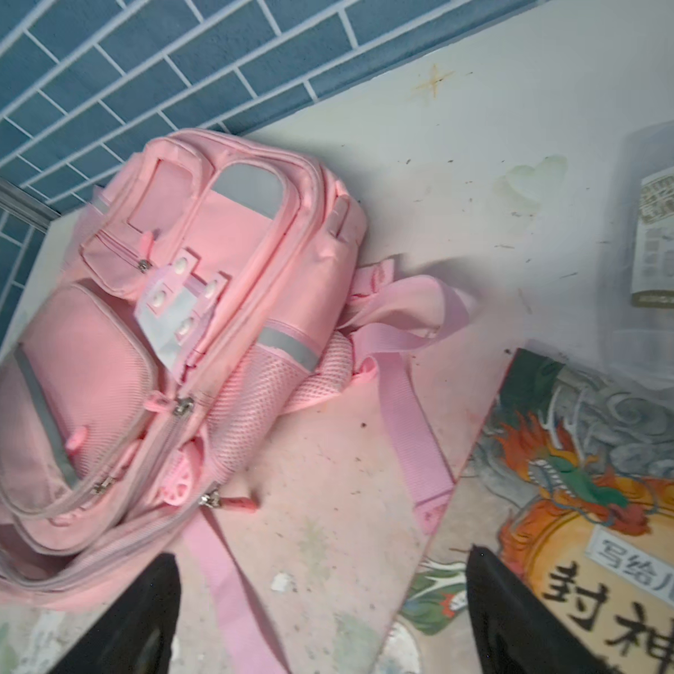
Suppose a half-photo thumbnail must exclude the picture book at (643,554). Which half, left or right, should it show?
a: right
b: left
Answer:
b: left
Reading the picture as a north-up map, is the picture book at (643,554) further south than the pink strap at (404,408)?
a: yes
b: no
Answer:
a: yes
When painting this scene from back to front, would the pink strap at (404,408) be painted after the picture book at (643,554)?
a: yes
b: no
Answer:
b: no
In a pixel editor, which arrow, left or right, would you hold to drag a marker placed on the pink strap at (404,408) over to the picture book at (643,554)?
a: right
b: left
Answer:
a: right
Treating the image as a 2D array with row 0 at the bottom, is the pink strap at (404,408) in a higher-numbered row than the picture book at (643,554)?
a: no
b: yes
Answer:
b: yes
